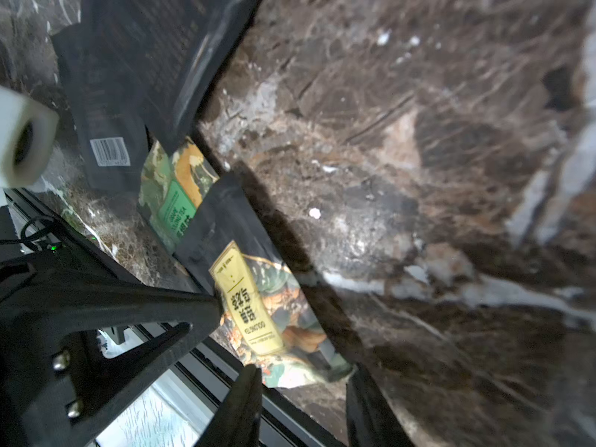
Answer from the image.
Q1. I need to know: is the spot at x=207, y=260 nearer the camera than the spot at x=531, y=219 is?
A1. No.

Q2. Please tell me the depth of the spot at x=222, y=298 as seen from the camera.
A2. Around 12.6 centimetres.

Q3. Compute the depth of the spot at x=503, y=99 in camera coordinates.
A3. I'd estimate 5.8 centimetres.

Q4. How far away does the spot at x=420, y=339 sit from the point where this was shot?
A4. Somewhere near 8.3 centimetres.

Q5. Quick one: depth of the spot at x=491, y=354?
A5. Approximately 7.2 centimetres.

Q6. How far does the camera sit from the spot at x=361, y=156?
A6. Depth: 7.9 centimetres.

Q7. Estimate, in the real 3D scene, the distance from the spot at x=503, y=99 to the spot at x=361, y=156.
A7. It's about 3.5 centimetres.

